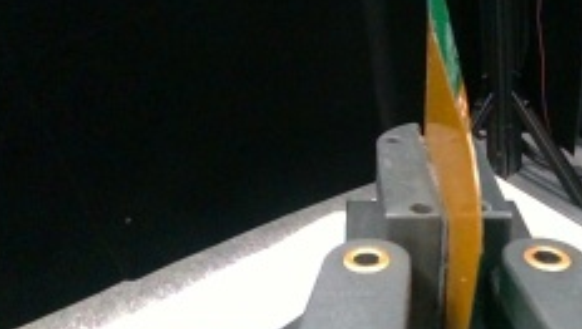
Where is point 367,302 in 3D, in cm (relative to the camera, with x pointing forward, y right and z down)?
(6.2, 0.9, 1.6)

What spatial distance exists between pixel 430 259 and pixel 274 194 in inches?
55.07

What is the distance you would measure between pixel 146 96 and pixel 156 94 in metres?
0.021

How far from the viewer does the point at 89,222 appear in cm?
129.1

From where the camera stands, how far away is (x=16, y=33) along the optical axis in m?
1.058

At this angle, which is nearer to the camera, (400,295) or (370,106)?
(400,295)

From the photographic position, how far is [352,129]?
1482 mm

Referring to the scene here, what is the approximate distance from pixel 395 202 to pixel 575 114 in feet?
5.500

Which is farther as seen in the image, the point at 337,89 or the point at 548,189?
the point at 548,189

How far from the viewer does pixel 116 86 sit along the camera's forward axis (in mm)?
1174

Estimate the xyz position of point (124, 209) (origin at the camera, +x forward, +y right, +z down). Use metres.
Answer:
(1.312, -0.367, 0.099)

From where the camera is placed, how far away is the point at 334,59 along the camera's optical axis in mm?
1359

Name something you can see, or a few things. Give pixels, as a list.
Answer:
- thin pouch [445,169]

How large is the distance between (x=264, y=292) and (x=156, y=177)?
0.852 metres

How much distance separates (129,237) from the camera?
1.353m

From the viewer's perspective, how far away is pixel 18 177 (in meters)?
1.181

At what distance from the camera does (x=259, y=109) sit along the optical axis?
133.8cm

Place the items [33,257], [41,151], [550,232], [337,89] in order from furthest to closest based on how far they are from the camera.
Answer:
[337,89]
[33,257]
[41,151]
[550,232]
